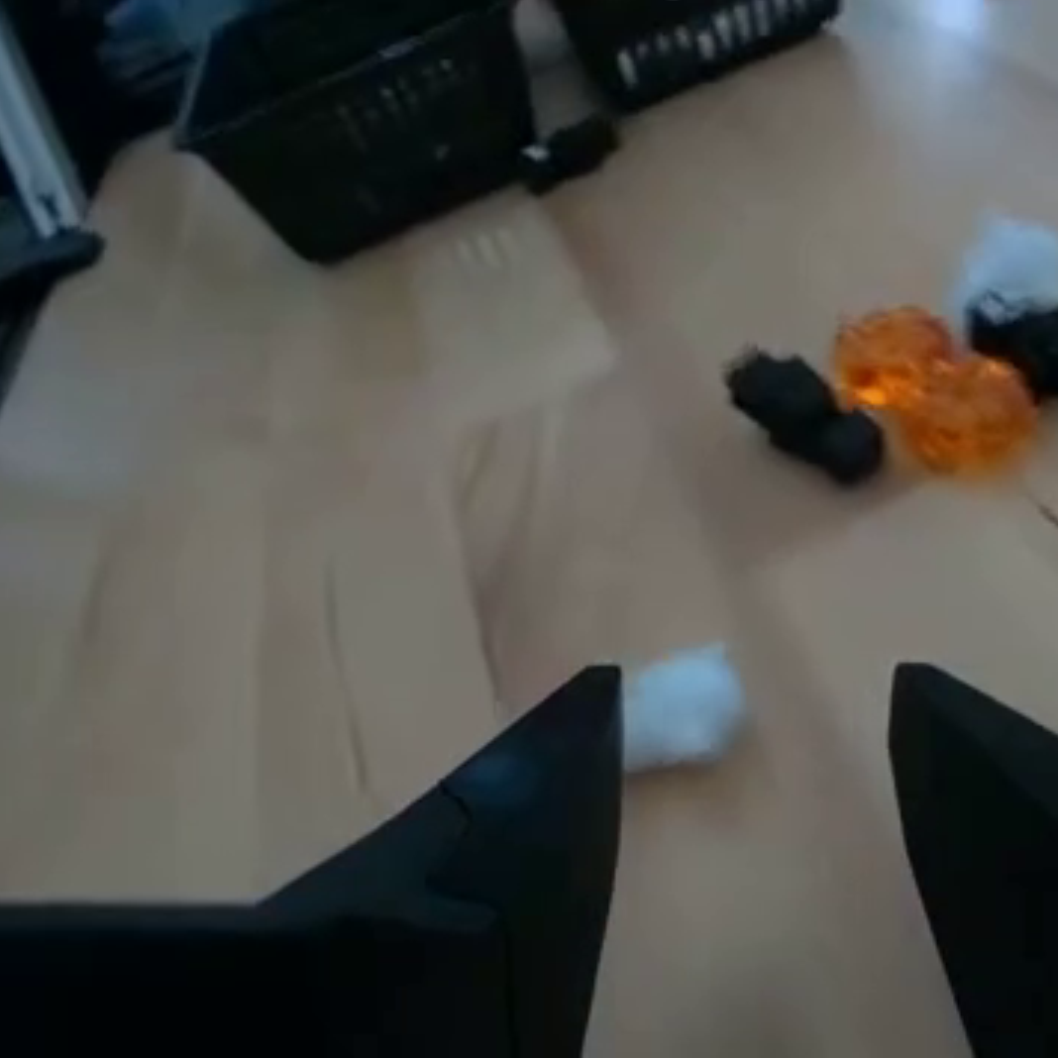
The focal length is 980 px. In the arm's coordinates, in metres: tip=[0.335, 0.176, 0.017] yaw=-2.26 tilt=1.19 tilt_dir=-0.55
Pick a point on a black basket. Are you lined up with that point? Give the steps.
Black basket: at (355, 105)
Going straight down, the gripper lands at: (829, 846)
Offset right in the picture ≈ -0.103 m
Offset up in the picture ≈ 0.224 m
Picture right, in the arm's axes = (cos(yaw), sin(yaw)) = (cos(-2.26), sin(-2.26)) = (-0.636, -0.772)
Picture up, in the arm's axes = (-sin(yaw), cos(yaw)) = (0.772, -0.636)
Move = offset right * picture right + offset up * picture up = -0.103 * (-0.636, -0.772) + 0.224 * (0.772, -0.636) = (0.238, -0.063) m
Goal = tip + move = (0.335, 0.176) + (0.238, -0.063) = (0.573, 0.113) m
Distance to move = sqrt(0.238^2 + (-0.063)^2) = 0.246 m
Lined up (within 0.02 m)? 0.246 >= 0.02, so no
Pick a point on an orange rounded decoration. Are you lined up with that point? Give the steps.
Orange rounded decoration: at (955, 399)
Going straight down, the gripper lands at: (829, 846)
Offset right in the picture ≈ 0.034 m
Offset up in the picture ≈ 0.075 m
Picture right, in the arm's axes = (cos(yaw), sin(yaw)) = (cos(-2.26), sin(-2.26)) = (-0.636, -0.772)
Picture up, in the arm's axes = (-sin(yaw), cos(yaw)) = (0.772, -0.636)
Move = offset right * picture right + offset up * picture up = 0.034 * (-0.636, -0.772) + 0.075 * (0.772, -0.636) = (0.036, -0.074) m
Goal = tip + move = (0.335, 0.176) + (0.036, -0.074) = (0.371, 0.102) m
Distance to move = sqrt(0.036^2 + (-0.074)^2) = 0.082 m
Lined up (within 0.02 m)? 0.082 >= 0.02, so no
